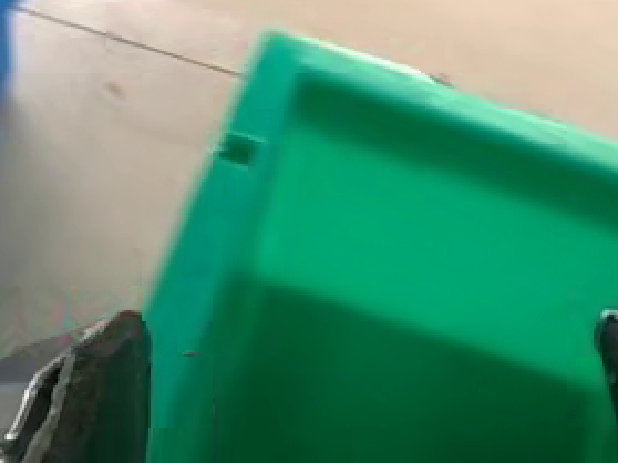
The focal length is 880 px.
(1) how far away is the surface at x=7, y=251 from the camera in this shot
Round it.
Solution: 22cm
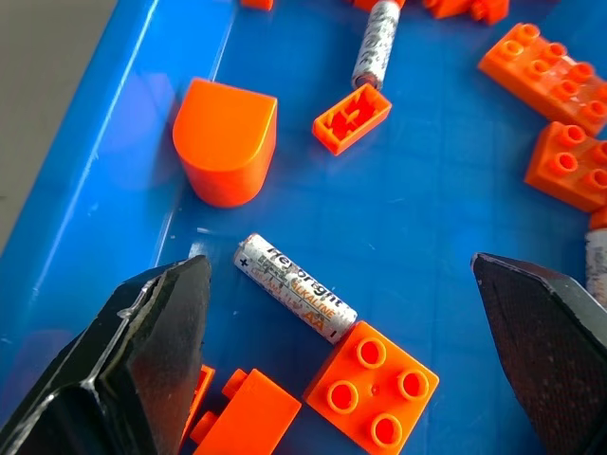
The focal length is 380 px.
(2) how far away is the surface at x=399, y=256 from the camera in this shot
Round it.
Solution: 14cm
